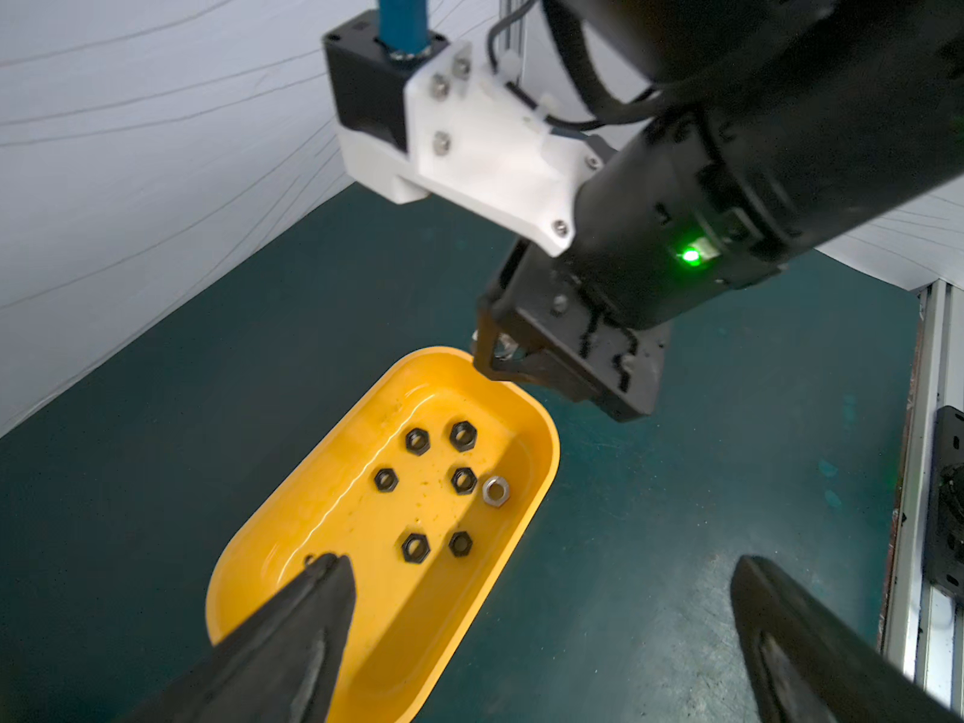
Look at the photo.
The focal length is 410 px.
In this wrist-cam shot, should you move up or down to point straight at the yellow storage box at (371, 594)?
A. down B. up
A.
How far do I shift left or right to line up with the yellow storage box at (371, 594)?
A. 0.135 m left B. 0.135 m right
A.
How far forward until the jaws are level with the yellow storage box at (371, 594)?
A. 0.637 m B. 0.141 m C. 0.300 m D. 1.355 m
B.
